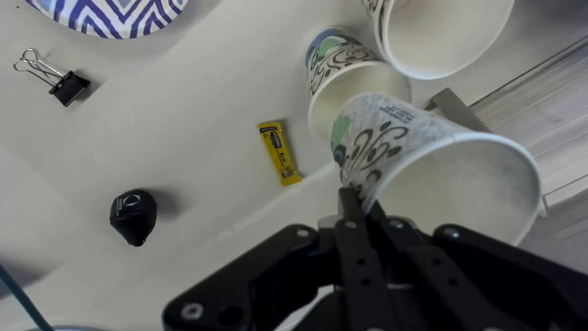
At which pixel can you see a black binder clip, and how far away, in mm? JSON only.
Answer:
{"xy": [69, 88], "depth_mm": 328}

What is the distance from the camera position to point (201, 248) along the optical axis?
55.1 centimetres

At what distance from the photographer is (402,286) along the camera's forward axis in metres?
0.099

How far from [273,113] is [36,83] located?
24.0 cm

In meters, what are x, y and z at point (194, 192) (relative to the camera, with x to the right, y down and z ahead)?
(-0.141, 0.033, 0.465)

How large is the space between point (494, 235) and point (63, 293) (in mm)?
659

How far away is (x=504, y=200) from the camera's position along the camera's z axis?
172 mm

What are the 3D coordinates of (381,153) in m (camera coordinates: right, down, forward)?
(0.038, -0.007, 0.151)

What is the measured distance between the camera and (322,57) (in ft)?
0.965

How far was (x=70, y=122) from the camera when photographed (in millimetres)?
365

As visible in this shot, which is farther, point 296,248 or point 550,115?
point 550,115

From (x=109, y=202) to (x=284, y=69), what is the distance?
0.969ft

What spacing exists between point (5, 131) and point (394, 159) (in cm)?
41.9

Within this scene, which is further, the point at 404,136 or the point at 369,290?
the point at 404,136

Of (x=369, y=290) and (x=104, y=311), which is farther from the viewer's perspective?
(x=104, y=311)

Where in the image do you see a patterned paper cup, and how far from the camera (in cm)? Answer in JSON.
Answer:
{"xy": [390, 146], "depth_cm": 14.8}

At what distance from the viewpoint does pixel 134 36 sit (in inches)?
11.13

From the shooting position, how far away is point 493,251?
10.9 centimetres

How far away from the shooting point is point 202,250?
0.553m
